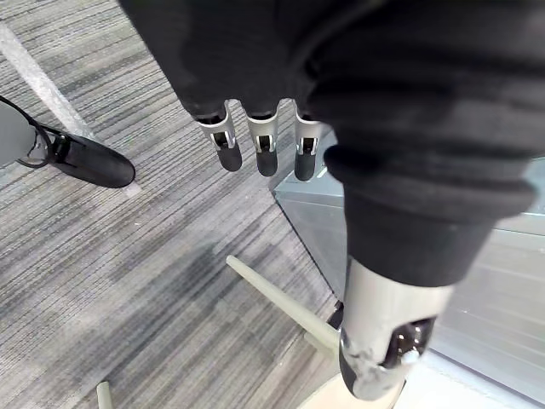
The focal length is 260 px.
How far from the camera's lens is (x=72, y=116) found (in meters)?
0.449

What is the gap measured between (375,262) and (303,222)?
60.8 centimetres

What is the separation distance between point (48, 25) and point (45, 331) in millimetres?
524

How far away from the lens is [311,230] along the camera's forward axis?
0.669 metres

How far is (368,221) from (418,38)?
0.116 feet

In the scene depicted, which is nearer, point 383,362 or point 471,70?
point 471,70

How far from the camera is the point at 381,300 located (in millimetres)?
68

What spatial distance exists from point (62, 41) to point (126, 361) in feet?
1.988

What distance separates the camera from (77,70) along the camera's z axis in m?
0.445

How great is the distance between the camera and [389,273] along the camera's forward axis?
0.207 feet

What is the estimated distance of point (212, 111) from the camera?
0.111m

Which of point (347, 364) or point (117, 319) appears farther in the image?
point (117, 319)

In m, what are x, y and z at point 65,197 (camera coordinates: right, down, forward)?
(-0.378, -0.026, 0.455)

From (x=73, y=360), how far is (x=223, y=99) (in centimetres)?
62.7

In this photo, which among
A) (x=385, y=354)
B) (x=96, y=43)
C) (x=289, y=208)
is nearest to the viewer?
(x=385, y=354)

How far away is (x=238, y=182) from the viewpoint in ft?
2.078

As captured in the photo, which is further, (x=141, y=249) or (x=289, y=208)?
(x=289, y=208)

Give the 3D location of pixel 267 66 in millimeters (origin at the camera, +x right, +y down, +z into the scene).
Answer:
(-3, -35, 63)

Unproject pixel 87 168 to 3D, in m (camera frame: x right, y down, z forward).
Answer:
(-0.322, -0.073, 0.433)

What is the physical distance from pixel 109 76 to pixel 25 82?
123 mm

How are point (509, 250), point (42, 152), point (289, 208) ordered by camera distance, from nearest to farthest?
1. point (509, 250)
2. point (42, 152)
3. point (289, 208)

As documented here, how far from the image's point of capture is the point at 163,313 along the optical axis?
56.3 centimetres

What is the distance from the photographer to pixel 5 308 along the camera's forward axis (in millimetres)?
424
